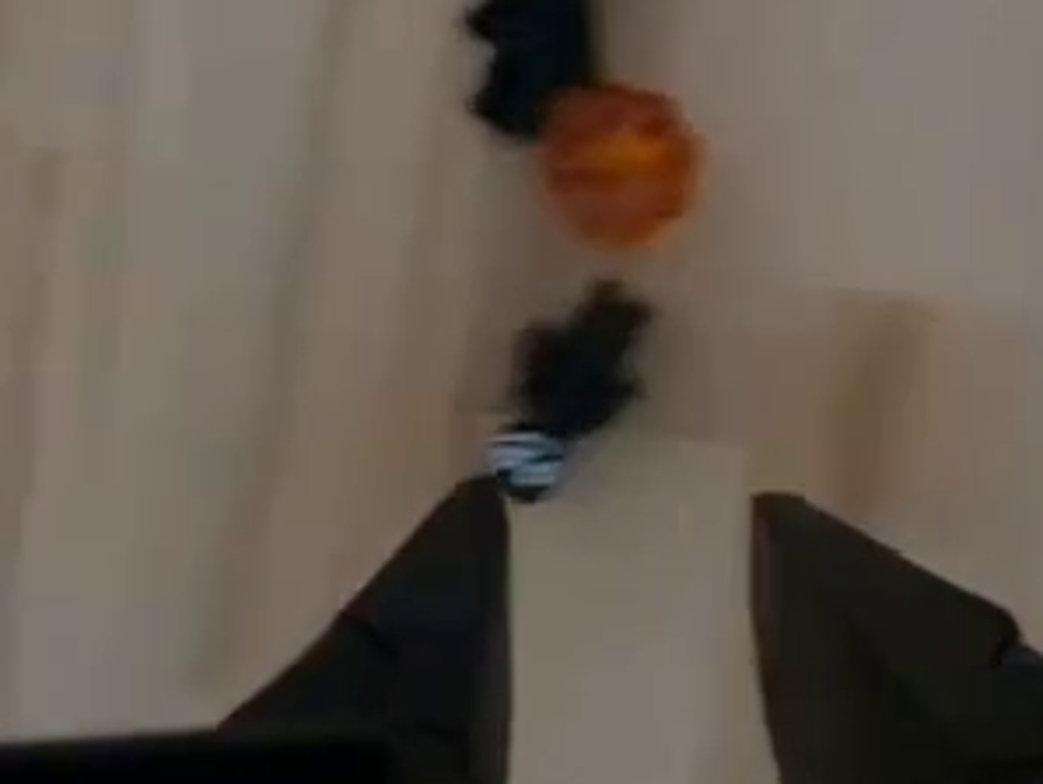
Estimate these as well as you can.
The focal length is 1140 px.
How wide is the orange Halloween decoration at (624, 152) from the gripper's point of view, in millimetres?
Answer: 24
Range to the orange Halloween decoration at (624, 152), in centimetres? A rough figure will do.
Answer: 17
